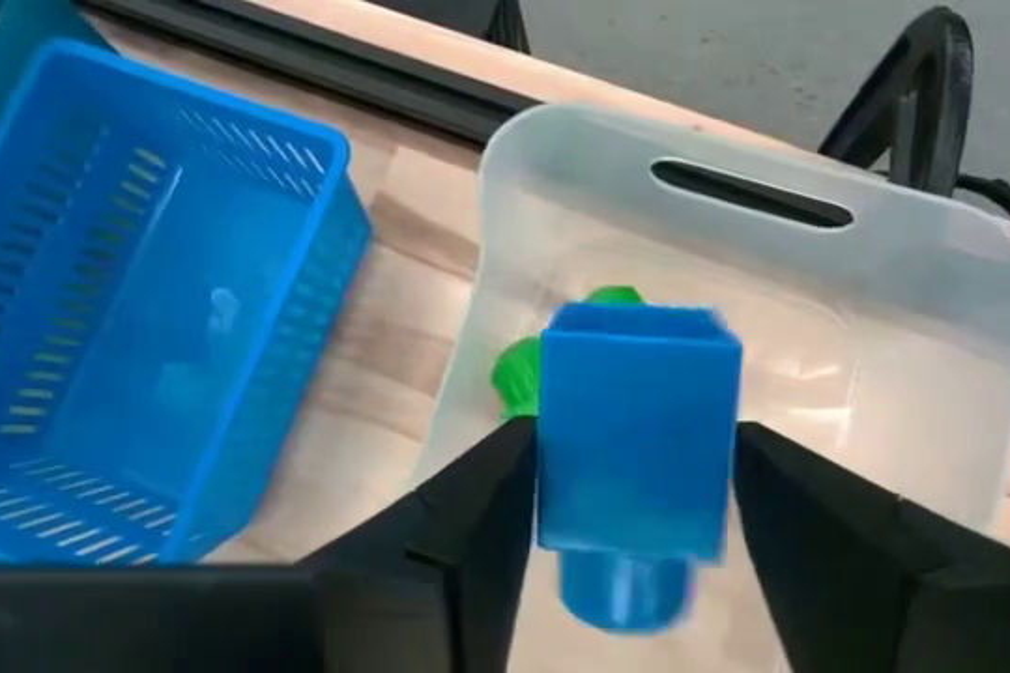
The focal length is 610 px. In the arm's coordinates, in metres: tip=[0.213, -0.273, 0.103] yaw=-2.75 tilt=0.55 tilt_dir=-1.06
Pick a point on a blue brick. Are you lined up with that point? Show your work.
Blue brick: pixel (638, 421)
Going straight down, the gripper lands at: (637, 443)
Gap right in the image ≈ -0.001 m
Gap up in the image ≈ 0.004 m
Image right, in the arm's axes = (cos(yaw), sin(yaw)) = (cos(-2.75), sin(-2.75)) = (-0.924, -0.382)
Image up, in the arm's axes = (-sin(yaw), cos(yaw)) = (0.382, -0.924)
Move = gap right * image right + gap up * image up = -0.001 * (-0.924, -0.382) + 0.004 * (0.382, -0.924) = (0.002, -0.003) m
Target = tip + move = (0.213, -0.273) + (0.002, -0.003) = (0.215, -0.276) m
Length of the move = sqrt(0.002^2 + (-0.003)^2) = 0.004 m
Lined up (within 0.02 m)? 0.004 < 0.02, so yes
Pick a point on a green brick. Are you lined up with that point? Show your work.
Green brick: pixel (519, 367)
Going straight down, the gripper lands at: (637, 443)
Gap right in the image ≈ -0.036 m
Gap up in the image ≈ 0.026 m
Image right, in the arm's axes = (cos(yaw), sin(yaw)) = (cos(-2.75), sin(-2.75)) = (-0.924, -0.382)
Image up, in the arm's axes = (-sin(yaw), cos(yaw)) = (0.382, -0.924)
Move = gap right * image right + gap up * image up = -0.036 * (-0.924, -0.382) + 0.026 * (0.382, -0.924) = (0.043, -0.010) m
Target = tip + move = (0.213, -0.273) + (0.043, -0.010) = (0.256, -0.283) m
Length of the move = sqrt(0.043^2 + (-0.010)^2) = 0.044 m
Lined up (within 0.02 m)? 0.044 >= 0.02, so no
